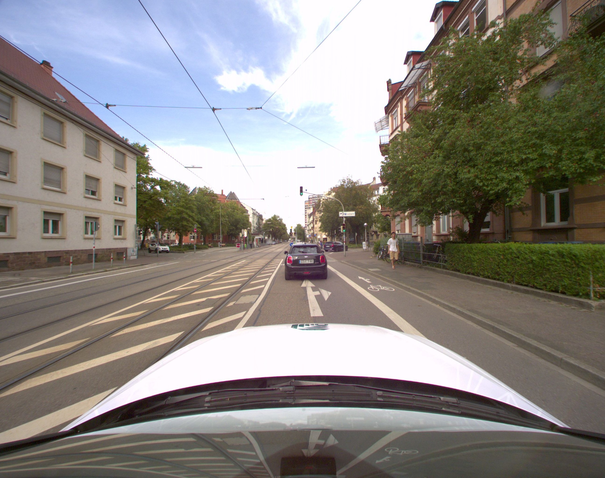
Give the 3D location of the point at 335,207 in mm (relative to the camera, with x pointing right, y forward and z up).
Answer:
(5007, 39479, 5187)

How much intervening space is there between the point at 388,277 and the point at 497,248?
346 centimetres

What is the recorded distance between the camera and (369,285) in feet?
25.3

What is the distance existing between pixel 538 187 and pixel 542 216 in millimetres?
2248

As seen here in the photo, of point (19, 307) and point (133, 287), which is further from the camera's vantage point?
point (133, 287)

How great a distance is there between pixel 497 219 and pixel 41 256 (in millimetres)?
26148

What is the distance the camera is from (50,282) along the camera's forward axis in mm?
10079

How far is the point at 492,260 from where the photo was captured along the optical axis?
6599 millimetres

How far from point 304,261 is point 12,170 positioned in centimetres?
1709

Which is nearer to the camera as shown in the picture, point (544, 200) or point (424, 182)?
point (424, 182)

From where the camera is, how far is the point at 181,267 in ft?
47.6

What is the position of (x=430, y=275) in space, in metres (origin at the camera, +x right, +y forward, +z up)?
(4.84, 8.86, -1.45)

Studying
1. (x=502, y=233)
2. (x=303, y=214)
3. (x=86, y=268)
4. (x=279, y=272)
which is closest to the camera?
(x=279, y=272)

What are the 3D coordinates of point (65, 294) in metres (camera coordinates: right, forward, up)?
(-7.60, 7.13, -1.77)

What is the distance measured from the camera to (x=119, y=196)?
792 inches

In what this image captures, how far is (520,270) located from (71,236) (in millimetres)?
23694

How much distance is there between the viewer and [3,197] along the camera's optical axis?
11.9 m

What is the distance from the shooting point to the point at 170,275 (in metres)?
11.2

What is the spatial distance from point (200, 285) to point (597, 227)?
47.5 ft

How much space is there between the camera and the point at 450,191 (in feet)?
22.4

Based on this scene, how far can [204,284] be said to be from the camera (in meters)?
8.57

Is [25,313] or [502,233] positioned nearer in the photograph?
[25,313]

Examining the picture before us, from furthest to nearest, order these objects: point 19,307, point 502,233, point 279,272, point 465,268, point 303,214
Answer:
point 303,214 > point 502,233 > point 279,272 > point 465,268 > point 19,307
